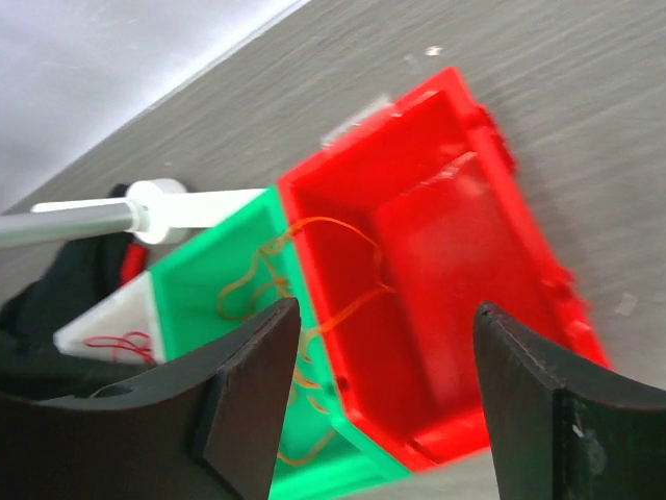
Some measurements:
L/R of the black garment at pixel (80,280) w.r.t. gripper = left
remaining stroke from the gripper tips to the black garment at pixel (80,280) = 7.1 in
